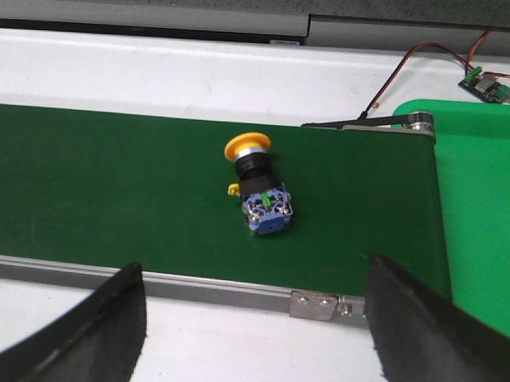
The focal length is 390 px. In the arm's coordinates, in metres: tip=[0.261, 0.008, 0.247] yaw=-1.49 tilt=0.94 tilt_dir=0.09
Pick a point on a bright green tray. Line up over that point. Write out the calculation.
Bright green tray: at (470, 215)
Where the gripper would land: (269, 371)
Offset right in the picture ≈ 0.193 m
Offset up in the picture ≈ 0.139 m
Picture right, in the arm's axes = (cos(yaw), sin(yaw)) = (cos(-1.49), sin(-1.49)) = (0.081, -0.997)
Picture up, in the arm's axes = (-sin(yaw), cos(yaw)) = (0.997, 0.081)
Move = offset right × picture right + offset up × picture up = 0.193 × (0.081, -0.997) + 0.139 × (0.997, 0.081) = (0.154, -0.181) m
Goal = tip + move = (0.261, 0.008) + (0.154, -0.181) = (0.415, -0.173) m
Distance to move = √(0.154² + (-0.181)²) = 0.238 m
Lined up before the move (within 0.02 m)? 0.238 ≥ 0.02, so no
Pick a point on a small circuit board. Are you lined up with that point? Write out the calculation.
Small circuit board: at (484, 86)
Where the gripper would land: (269, 371)
Offset right in the picture ≈ 0.251 m
Offset up in the picture ≈ 0.293 m
Picture right, in the arm's axes = (cos(yaw), sin(yaw)) = (cos(-1.49), sin(-1.49)) = (0.081, -0.997)
Picture up, in the arm's axes = (-sin(yaw), cos(yaw)) = (0.997, 0.081)
Move = offset right × picture right + offset up × picture up = 0.251 × (0.081, -0.997) + 0.293 × (0.997, 0.081) = (0.312, -0.227) m
Goal = tip + move = (0.261, 0.008) + (0.312, -0.227) = (0.573, -0.219) m
Distance to move = √(0.312² + (-0.227)²) = 0.386 m
Lined up (within 0.02 m)? 0.386 ≥ 0.02, so no
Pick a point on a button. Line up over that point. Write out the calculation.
Button: at (260, 189)
Where the gripper would land: (269, 371)
Offset right in the picture ≈ -0.002 m
Offset up in the picture ≈ 0.116 m
Picture right, in the arm's axes = (cos(yaw), sin(yaw)) = (cos(-1.49), sin(-1.49)) = (0.081, -0.997)
Picture up, in the arm's axes = (-sin(yaw), cos(yaw)) = (0.997, 0.081)
Move = offset right × picture right + offset up × picture up = -0.002 × (0.081, -0.997) + 0.116 × (0.997, 0.081) = (0.115, 0.011) m
Goal = tip + move = (0.261, 0.008) + (0.115, 0.011) = (0.376, 0.019) m
Distance to move = √(0.115² + 0.011²) = 0.116 m
Lined up before the move (within 0.02 m)? 0.116 ≥ 0.02, so no
